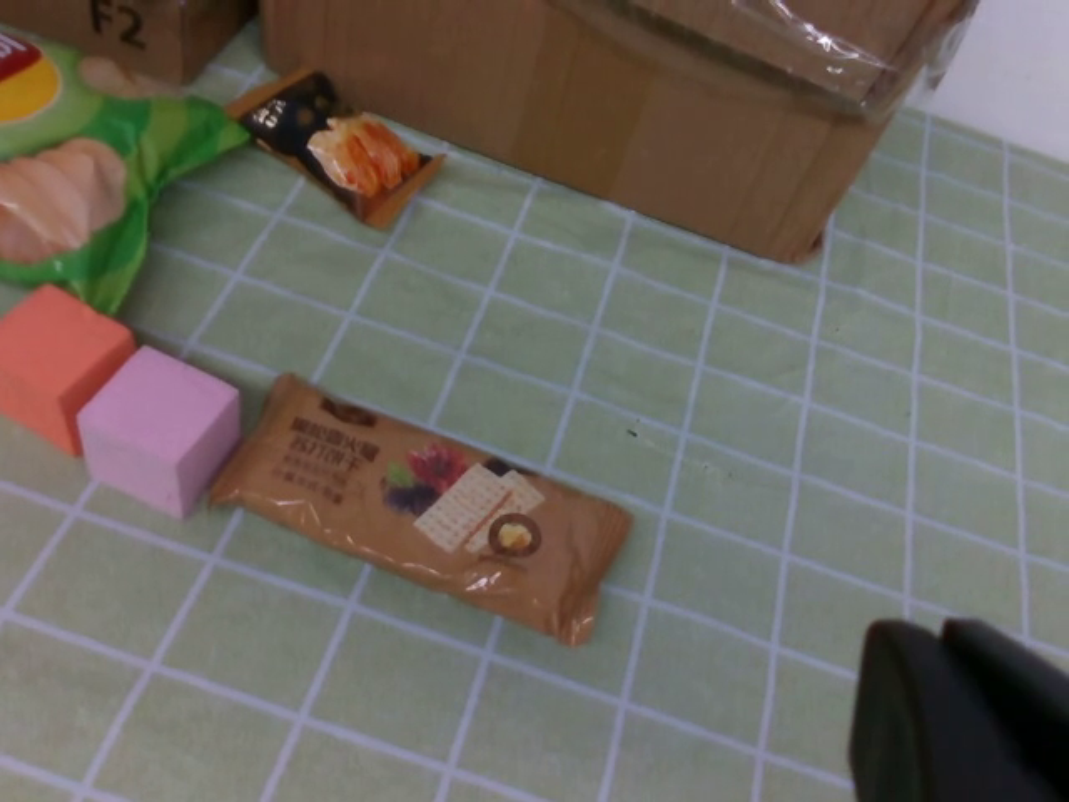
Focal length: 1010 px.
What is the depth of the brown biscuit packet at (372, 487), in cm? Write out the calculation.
True span ≈ 13.1 cm
Edges: (248, 438), (602, 579)
Span in the image = √((602 − 248)² + (579 − 438)²) = 381 px
Distance from the camera = focal length × true span / span in the image = 1010 × 13.1 / 381 = 34.7 cm
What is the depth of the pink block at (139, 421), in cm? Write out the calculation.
True span ≈ 4.5 cm
Edges: (94, 399), (223, 461)
Span in the image = √((223 − 94)² + (461 − 399)²) = 143 px
Distance from the camera = focal length × true span / span in the image = 1010 × 4.5 / 143 = 31.8 cm
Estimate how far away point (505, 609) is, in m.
0.337
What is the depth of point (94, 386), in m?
0.334
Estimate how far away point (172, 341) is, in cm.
38.6
